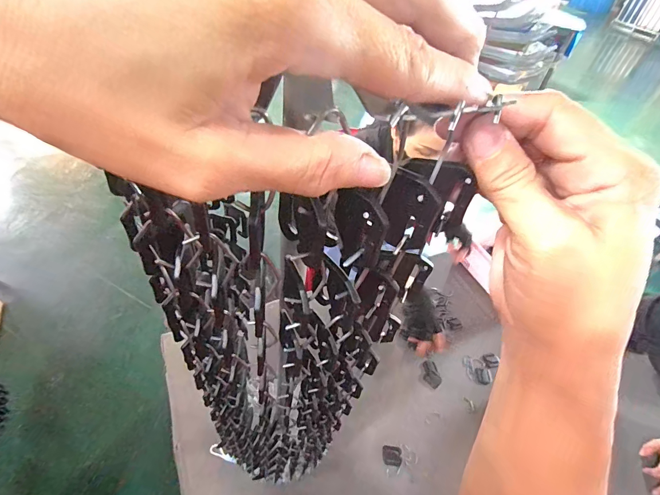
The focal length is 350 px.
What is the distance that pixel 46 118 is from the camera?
0.071 meters

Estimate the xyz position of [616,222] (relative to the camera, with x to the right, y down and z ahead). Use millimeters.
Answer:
(101, -9, 124)

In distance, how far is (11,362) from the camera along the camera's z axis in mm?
1446

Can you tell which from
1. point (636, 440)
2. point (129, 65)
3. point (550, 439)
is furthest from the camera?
point (636, 440)

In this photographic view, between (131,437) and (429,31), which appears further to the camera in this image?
(131,437)

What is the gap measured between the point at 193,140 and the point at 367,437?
0.805m

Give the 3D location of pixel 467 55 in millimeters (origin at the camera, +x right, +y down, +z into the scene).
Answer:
(44, -61, 113)

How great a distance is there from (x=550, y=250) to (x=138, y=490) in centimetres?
159.8

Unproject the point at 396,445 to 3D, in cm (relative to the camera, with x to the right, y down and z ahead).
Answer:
(13.8, 41.3, 73.7)

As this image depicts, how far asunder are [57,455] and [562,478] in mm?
1699

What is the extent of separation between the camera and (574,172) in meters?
0.132

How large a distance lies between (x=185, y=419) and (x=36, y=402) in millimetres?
1129

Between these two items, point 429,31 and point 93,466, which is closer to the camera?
point 429,31

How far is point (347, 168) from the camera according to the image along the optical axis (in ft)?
0.339

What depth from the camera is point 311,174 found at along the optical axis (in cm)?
9.7

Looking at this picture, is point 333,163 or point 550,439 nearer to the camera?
point 333,163

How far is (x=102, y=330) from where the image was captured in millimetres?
1554

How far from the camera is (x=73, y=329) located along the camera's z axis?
1.538 metres

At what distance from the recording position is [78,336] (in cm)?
153.4

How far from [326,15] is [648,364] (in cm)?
114.5

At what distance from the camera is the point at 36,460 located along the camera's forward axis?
1261mm

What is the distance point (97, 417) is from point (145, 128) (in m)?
1.727

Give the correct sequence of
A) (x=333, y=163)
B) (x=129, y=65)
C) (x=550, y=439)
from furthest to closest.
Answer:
(x=550, y=439), (x=333, y=163), (x=129, y=65)
